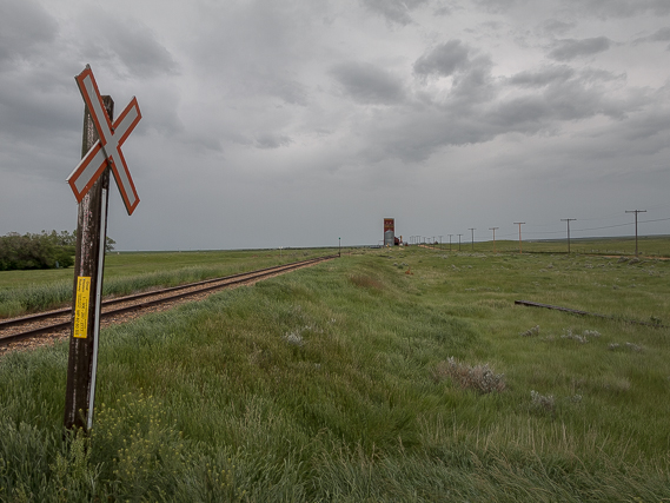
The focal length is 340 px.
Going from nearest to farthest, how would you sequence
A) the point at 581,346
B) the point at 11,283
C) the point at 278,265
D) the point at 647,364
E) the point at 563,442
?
1. the point at 563,442
2. the point at 647,364
3. the point at 581,346
4. the point at 11,283
5. the point at 278,265

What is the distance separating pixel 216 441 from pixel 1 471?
148 cm

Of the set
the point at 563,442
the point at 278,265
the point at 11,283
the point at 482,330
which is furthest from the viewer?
the point at 278,265

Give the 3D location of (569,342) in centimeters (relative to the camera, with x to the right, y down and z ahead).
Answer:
(715, 278, 991)

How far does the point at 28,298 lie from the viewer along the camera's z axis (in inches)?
528

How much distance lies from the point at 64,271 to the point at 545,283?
55444 mm

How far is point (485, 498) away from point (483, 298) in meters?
18.9

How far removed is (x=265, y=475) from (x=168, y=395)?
1.98 m

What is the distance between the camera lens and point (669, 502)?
92.7 inches

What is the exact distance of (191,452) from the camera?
2.95m

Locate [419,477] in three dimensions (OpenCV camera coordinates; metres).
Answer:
(0.80, 2.13, 3.12)

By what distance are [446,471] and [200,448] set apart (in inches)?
90.3

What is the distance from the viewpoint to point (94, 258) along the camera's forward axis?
118 inches

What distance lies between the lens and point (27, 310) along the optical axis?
12883mm

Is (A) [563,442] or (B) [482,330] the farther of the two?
(B) [482,330]

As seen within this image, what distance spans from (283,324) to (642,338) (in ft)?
37.3

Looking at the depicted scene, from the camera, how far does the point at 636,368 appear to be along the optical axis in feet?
24.6

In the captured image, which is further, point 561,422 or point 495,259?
point 495,259

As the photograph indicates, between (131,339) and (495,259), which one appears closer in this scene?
(131,339)

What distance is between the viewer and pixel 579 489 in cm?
285

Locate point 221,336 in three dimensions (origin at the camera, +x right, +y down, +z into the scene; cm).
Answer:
(-217, 165, 657)

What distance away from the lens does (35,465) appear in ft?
9.10

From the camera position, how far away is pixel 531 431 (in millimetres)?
4042
